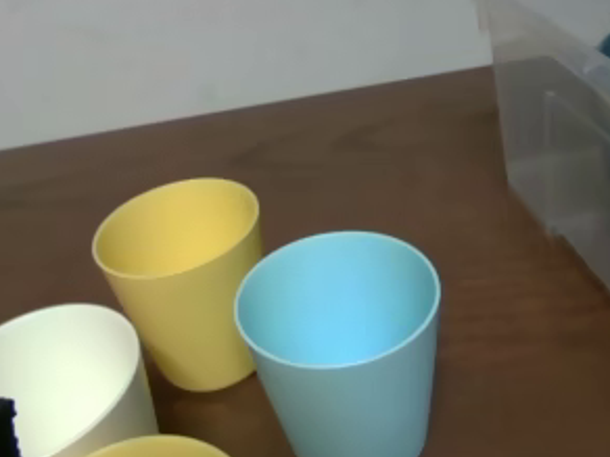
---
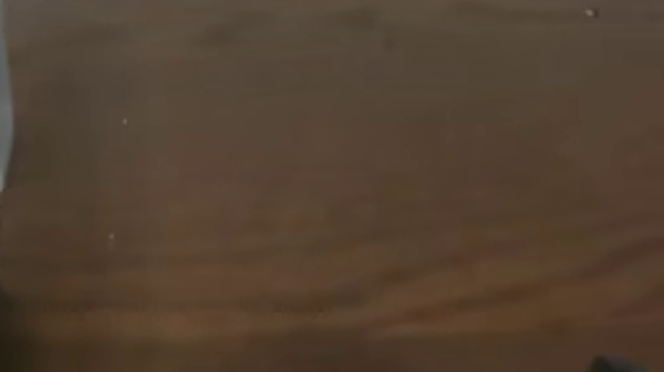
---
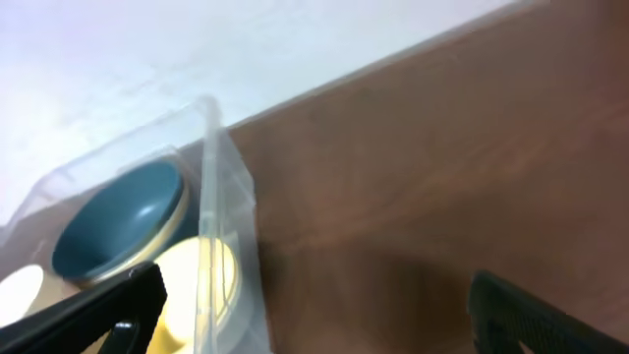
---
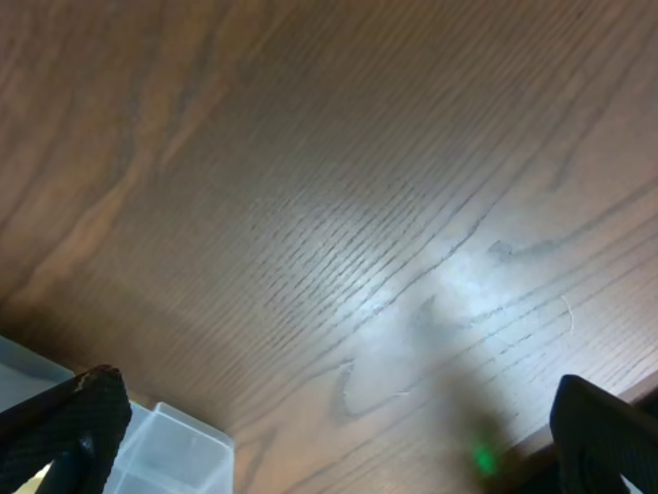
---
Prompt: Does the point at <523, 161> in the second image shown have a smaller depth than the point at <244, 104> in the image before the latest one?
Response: yes

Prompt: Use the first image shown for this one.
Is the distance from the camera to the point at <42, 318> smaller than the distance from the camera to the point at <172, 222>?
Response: yes

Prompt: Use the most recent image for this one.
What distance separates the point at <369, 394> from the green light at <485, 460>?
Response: 12.6cm

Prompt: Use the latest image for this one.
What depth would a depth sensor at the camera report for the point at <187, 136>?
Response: 24.0cm

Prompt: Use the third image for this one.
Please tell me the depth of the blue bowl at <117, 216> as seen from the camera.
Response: 41.6cm

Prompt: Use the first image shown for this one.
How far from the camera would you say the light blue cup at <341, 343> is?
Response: 30.6cm

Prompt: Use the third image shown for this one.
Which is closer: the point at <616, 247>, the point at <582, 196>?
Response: the point at <616, 247>

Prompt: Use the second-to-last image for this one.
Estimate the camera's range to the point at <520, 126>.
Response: 36.1cm

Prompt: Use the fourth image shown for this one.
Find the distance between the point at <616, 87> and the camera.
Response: 23.9cm

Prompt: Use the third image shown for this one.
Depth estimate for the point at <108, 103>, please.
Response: 55.6cm

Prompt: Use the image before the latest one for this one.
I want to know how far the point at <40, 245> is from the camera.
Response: 36.3cm

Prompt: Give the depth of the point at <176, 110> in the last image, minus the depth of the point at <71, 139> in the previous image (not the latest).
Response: -35.9cm

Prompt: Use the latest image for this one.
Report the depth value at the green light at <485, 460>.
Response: 36.3cm

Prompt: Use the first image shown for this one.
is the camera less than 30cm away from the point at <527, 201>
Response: no

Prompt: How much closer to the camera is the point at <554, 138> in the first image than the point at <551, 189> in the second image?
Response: 6.6cm

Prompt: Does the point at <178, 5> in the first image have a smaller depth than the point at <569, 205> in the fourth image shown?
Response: no

